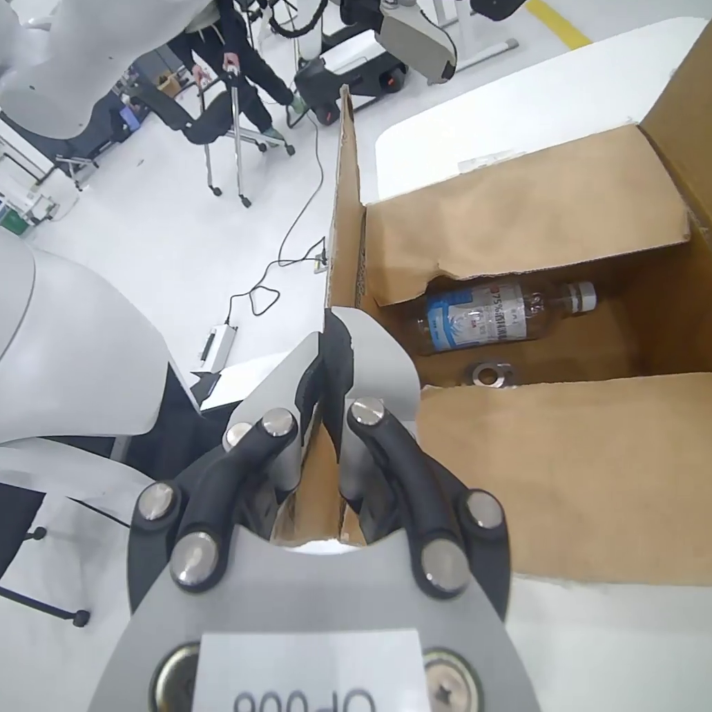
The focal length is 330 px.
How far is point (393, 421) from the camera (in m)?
0.082
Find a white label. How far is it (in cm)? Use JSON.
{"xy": [362, 670], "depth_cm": 4.6}
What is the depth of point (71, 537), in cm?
134.1
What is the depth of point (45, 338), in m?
0.287
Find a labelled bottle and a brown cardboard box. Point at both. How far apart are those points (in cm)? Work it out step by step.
Labelled bottle: at (501, 310), depth ≈ 32.5 cm
Brown cardboard box: at (632, 460), depth ≈ 16.3 cm
Gap across the image ≈ 9.3 cm
Depth gap = 32.5 - 16.3 = 16.2 cm
Distance = sqrt(gap across the image^2 + depth gap^2) = sqrt(9.3^2 + 16.2^2) = 18.7 cm
